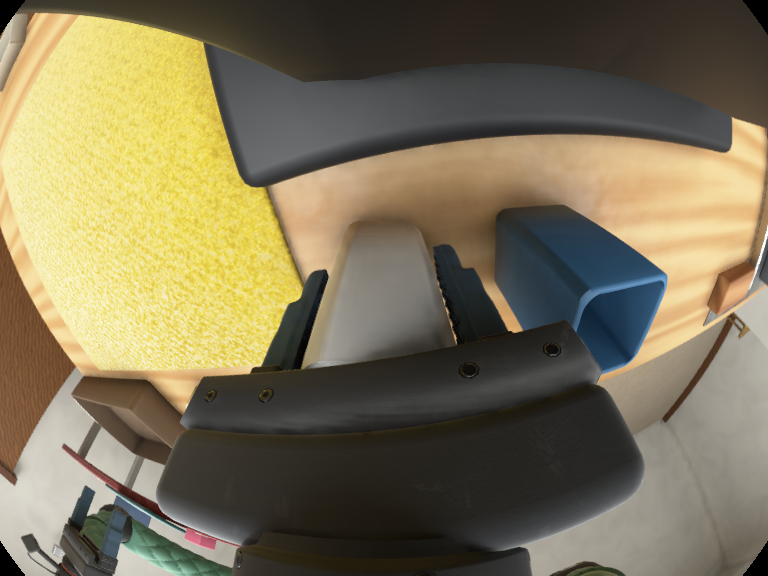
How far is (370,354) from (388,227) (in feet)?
0.327

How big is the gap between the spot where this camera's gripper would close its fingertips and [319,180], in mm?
69

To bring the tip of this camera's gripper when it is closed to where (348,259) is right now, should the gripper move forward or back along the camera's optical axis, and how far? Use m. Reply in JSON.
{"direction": "back", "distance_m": 0.032}

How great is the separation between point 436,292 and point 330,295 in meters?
0.040

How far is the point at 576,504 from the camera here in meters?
0.027

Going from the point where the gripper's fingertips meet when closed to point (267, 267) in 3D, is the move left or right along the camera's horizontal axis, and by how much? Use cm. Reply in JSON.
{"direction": "left", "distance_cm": 8.1}

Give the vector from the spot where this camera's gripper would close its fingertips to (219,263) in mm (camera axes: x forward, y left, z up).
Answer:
(28, 121, 10)

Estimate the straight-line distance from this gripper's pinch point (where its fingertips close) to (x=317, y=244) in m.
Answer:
0.056

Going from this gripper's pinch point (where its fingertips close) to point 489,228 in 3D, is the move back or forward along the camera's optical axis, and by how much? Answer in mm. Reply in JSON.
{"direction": "forward", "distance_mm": 21}

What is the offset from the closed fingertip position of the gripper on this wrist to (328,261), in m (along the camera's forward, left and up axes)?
(0.035, 0.037, 0.010)

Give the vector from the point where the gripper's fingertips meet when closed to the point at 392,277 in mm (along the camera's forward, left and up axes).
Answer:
(-44, -4, -4)

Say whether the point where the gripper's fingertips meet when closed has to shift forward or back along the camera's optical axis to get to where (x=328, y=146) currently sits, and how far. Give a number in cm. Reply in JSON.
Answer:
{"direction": "back", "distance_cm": 4.1}

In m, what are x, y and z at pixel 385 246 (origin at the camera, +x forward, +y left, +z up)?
(0.134, -0.001, 0.020)

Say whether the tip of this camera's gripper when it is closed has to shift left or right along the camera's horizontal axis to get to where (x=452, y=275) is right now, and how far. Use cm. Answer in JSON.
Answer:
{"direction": "right", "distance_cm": 3.0}

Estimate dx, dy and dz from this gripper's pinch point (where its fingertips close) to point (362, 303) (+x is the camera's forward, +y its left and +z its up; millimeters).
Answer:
(-60, 6, -14)

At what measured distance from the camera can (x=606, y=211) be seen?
161mm

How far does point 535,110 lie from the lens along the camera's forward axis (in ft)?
0.323

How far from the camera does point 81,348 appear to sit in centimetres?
26.9

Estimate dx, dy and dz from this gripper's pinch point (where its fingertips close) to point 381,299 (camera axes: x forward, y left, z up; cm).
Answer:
(-5.7, 0.0, -1.2)

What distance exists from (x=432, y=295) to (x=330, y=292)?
1.48 inches
